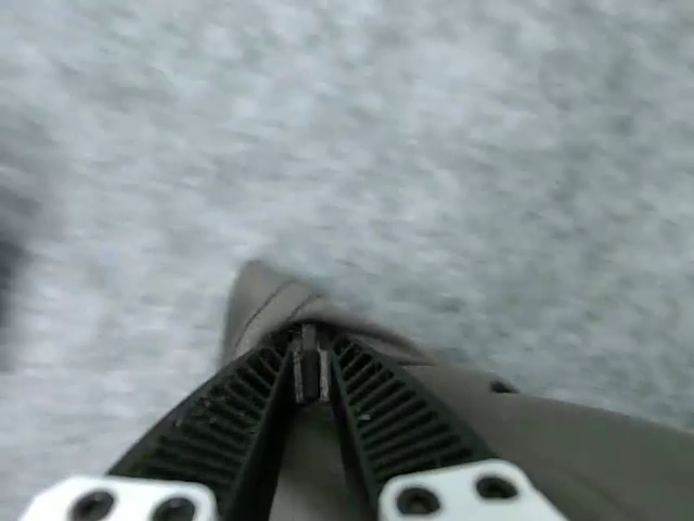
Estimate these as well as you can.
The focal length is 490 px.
Operator: Which lies at a shorter distance from the camera: the spot at (352,390) or the spot at (440,464)?
1. the spot at (440,464)
2. the spot at (352,390)
Robot: 1
Operator: Find the distance between the spot at (205,130) and the camera.
1. 9 cm
2. 37 cm
3. 23 cm
4. 14 cm
Robot: 4
Operator: Estimate the real-world distance between the spot at (352,390) and the spot at (440,464).
1. 5 cm
2. 3 cm
Robot: 2
Operator: How far from the camera would you say the spot at (422,220) is?
1. 14 cm
2. 21 cm
3. 31 cm
Robot: 1
Operator: What depth would a depth sensor at the camera report for the spot at (228,130)?
1. 4 cm
2. 28 cm
3. 14 cm
4. 7 cm
Robot: 3
